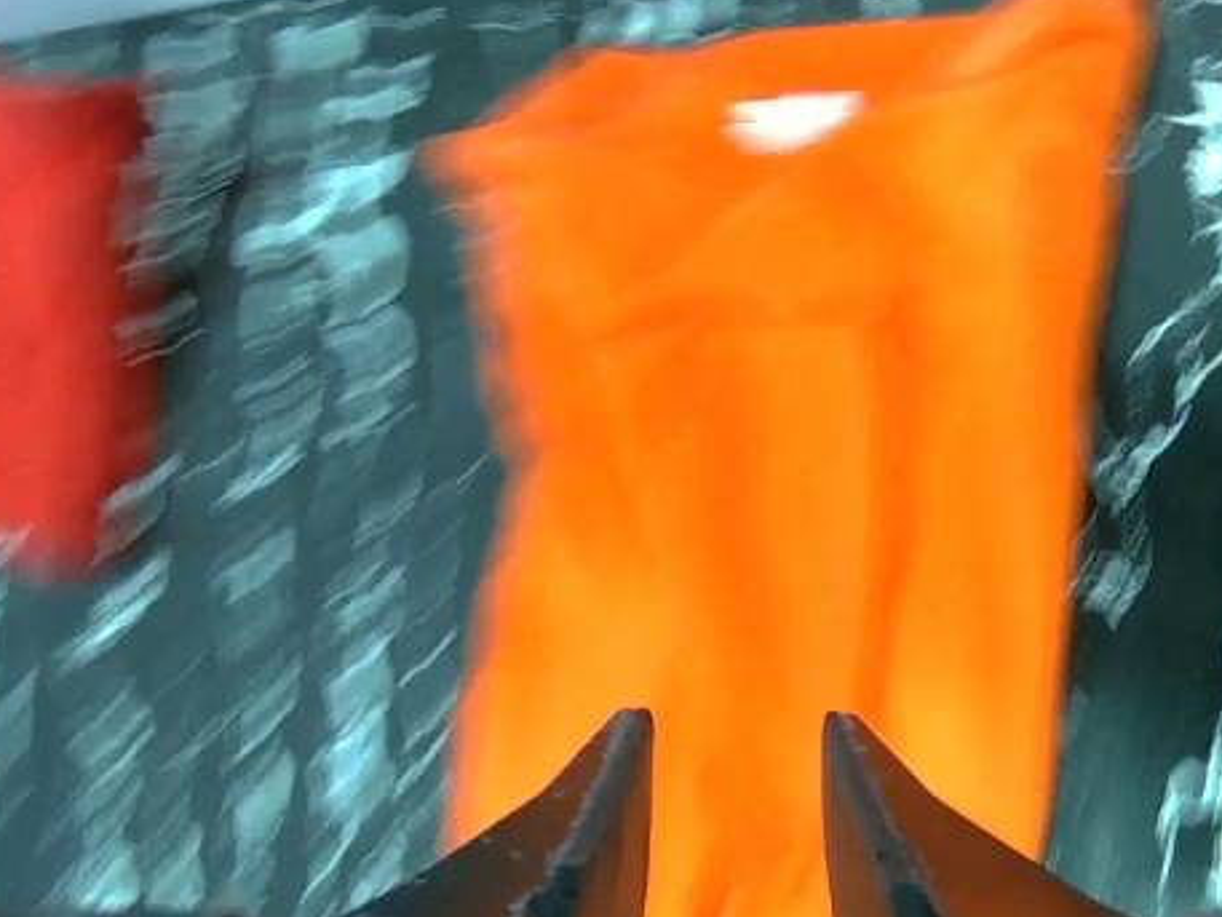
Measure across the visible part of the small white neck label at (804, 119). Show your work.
Actual size: about 4.0 cm
Edges: (729, 132), (855, 111)
Size in the image = sqrt((855 - 729)^2 + (132 - 111)^2) = 128 px
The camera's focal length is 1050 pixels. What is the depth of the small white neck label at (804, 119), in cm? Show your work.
Distance from the camera = focal length * actual size / size in the image = 1050 * 4.0 / 128 = 32.8 cm
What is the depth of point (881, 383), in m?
0.29
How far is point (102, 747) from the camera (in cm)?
48.3
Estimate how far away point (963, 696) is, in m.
0.28
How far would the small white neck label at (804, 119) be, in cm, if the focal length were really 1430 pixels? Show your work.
Distance from the camera = focal length * actual size / size in the image = 1430 * 4.0 / 128 = 44.7 cm
